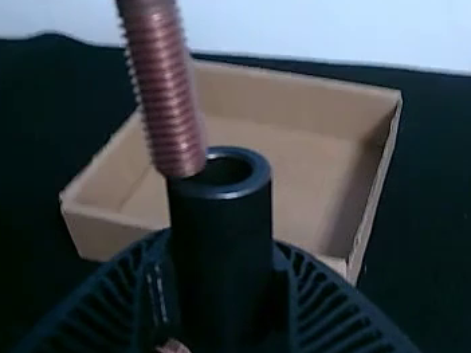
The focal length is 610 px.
**Any idea how wide the black sleeve seen at <222, 235> is? Use a full sentence.**
Width-wise, the black sleeve seen at <222, 235> comes in at 1.9 cm.

**What length does the black sleeve seen at <222, 235> have? Use a full sentence.**
At its longest, the black sleeve seen at <222, 235> measures roughly 3.9 cm.

**Give me the depth of the black sleeve seen at <222, 235>. Use a full sentence.**
The black sleeve seen at <222, 235> has a depth from the camera of 10.8 cm.

